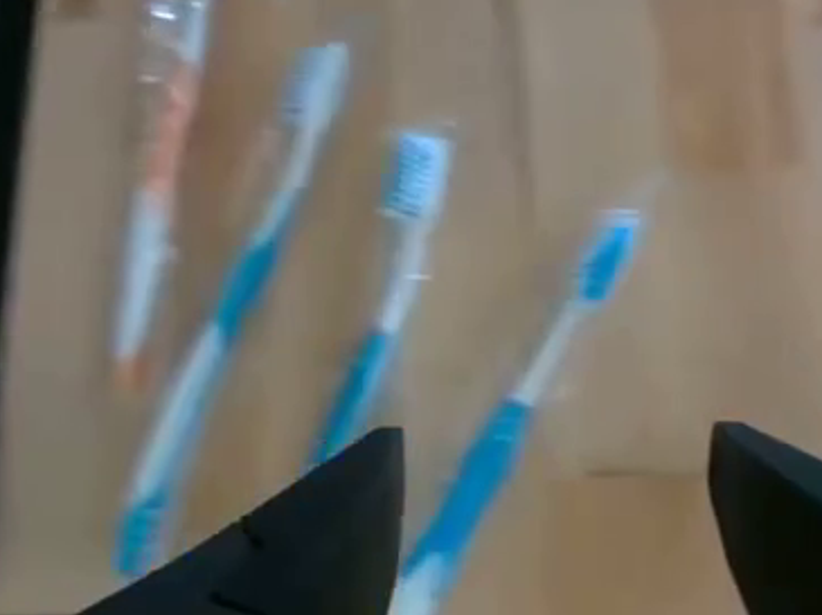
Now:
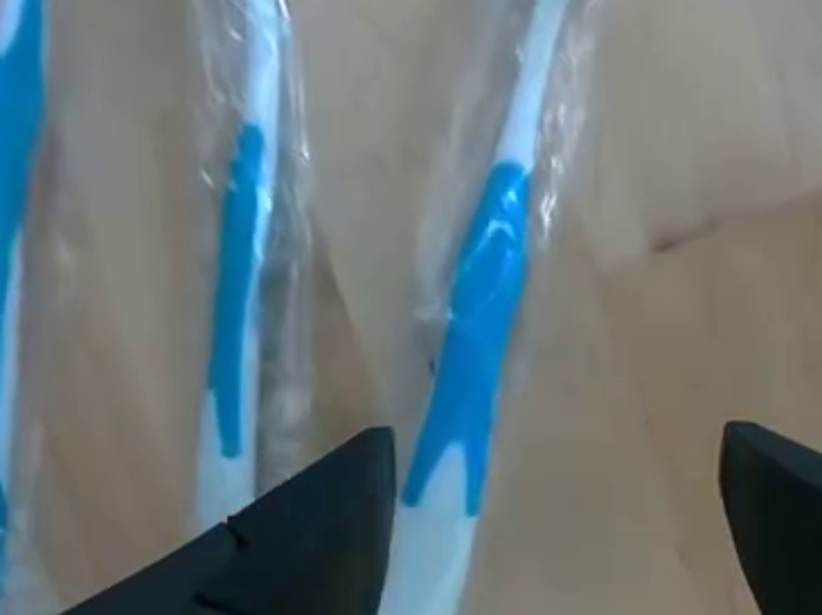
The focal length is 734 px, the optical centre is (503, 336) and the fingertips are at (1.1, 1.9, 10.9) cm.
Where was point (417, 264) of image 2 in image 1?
[449, 445]
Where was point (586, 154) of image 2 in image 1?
[563, 410]
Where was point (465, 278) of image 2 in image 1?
[472, 460]
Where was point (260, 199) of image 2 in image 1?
[374, 373]
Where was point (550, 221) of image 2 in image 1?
[533, 440]
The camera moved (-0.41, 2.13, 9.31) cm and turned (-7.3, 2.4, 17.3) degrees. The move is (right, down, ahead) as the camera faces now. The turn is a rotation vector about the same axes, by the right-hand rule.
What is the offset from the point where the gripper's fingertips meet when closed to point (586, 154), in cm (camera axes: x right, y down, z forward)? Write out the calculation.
Same point in image 1: (563, 410)
Lens distortion: small
Corrected for the turn = (563, 410) rotated by (7.3, -2.4, -17.3) degrees = (538, 301)
Disparity in y = 301 − 154 = 147 px
Pixels from centre = 301 − 336 = -35 px
Depth = (focal length × move down − pixels from centre × move ahead) ÷ disparity = (734 × 2.13 − (-35) × 9.31) ÷ 147 = (1563.42 − (-325.85)) ÷ 147 = 1889.27 ÷ 147 = 12.9 cm
Right of the camera = (x − centre x) × depth ÷ focal length = (586 − 503) × 12.9 ÷ 734 = 1.5 cm
Down from the camera = (y − centre y) × depth ÷ focal length = (154 − 336) × 12.9 ÷ 734 = -3.2 cm
From the fingertips = (right, down, depth) − fingertips = (1.5, -3.2, 12.9) − (1.1, 1.9, 10.9) = (0.4, -5.1, 2.0) cm
If I closed now, would that point be between the fingertips? no
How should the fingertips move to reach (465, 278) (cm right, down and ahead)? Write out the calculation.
Same point in image 1: (472, 460)
Lens distortion: small
Corrected for the turn = (472, 460) rotated by (7.3, -2.4, -17.3) degrees = (466, 375)
Disparity in y = 375 − 278 = 97 px
Pixels from centre = 375 − 336 = 39 px
Depth = (focal length × move down − pixels from centre × move ahead) ÷ disparity = (734 × 2.13 − 39 × 9.31) ÷ 97 = (1563.42 − 363.09) ÷ 97 = 1200.33 ÷ 97 = 12.4 cm
Right of the camera = (x − centre x) × depth ÷ focal length = (465 − 503) × 12.4 ÷ 734 = -0.6 cm
Down from the camera = (y − centre y) × depth ÷ focal length = (278 − 336) × 12.4 ÷ 734 = -1.0 cm
From the fingertips = (right, down, depth) − fingertips = (-0.6, -1.0, 12.4) − (1.1, 1.9, 10.9) = (-1.7, -2.9, 1.5) cm
If I closed now, would that point be between the fingertips? no
